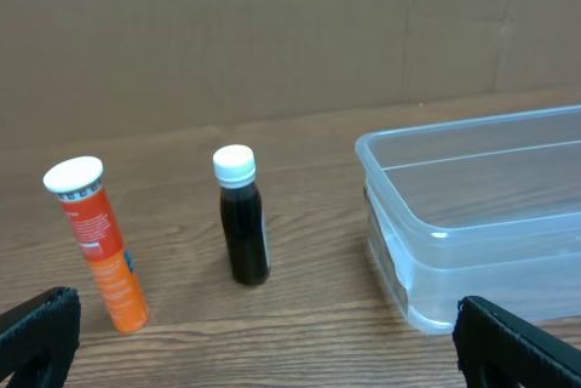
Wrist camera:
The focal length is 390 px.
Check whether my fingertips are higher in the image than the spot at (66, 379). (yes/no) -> yes
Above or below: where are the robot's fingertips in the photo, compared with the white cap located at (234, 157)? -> below
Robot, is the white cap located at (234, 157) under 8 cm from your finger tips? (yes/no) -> no
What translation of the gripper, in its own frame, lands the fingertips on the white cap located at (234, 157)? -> 2.3 cm left, 4.2 cm down, 18.5 cm forward
